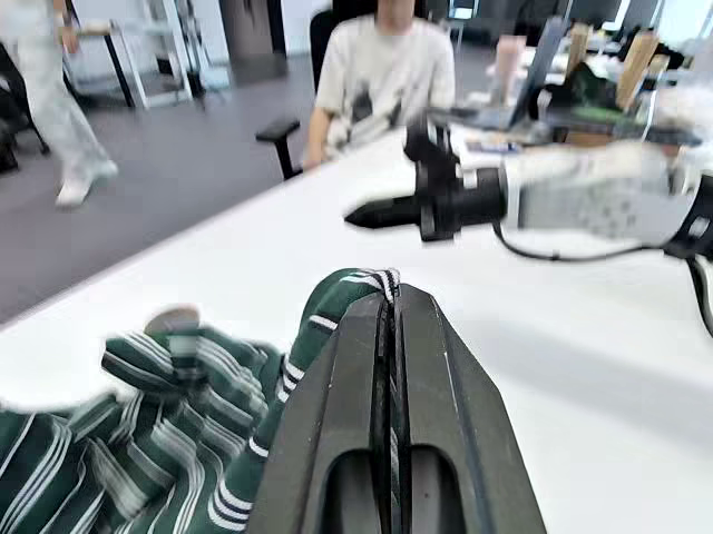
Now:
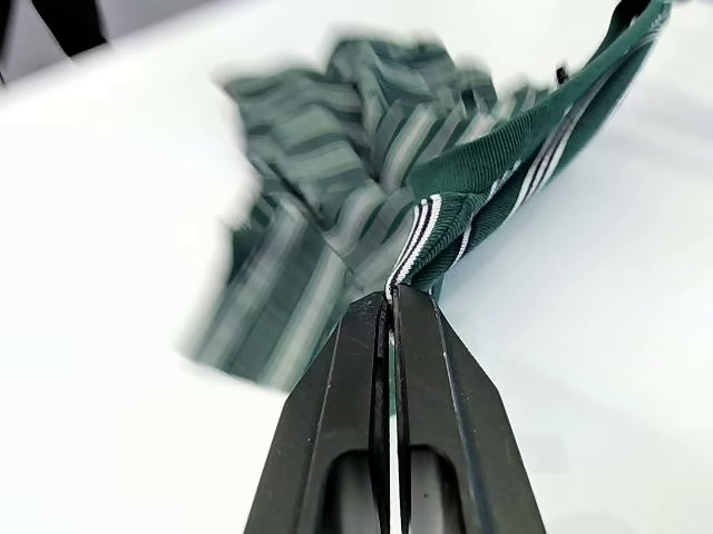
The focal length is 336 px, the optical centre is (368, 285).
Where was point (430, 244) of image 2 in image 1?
moved
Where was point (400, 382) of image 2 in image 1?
on the gripper
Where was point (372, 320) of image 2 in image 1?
on the gripper
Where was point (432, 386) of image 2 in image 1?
on the gripper
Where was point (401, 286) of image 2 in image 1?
on the gripper
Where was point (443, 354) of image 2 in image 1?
on the gripper
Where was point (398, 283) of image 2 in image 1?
on the gripper
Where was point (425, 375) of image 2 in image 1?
on the gripper
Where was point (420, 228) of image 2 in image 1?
moved
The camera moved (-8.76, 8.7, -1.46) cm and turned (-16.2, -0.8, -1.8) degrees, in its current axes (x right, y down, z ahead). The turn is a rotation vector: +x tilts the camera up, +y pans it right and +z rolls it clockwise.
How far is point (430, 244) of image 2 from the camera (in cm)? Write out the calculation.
In image 1: it moved, so can't triangulate
Estimated depth ≈ 10.0 cm
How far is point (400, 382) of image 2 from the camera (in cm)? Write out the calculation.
In image 1: it moves with the camera, so can't triangulate
Estimated depth ≈ 6.2 cm
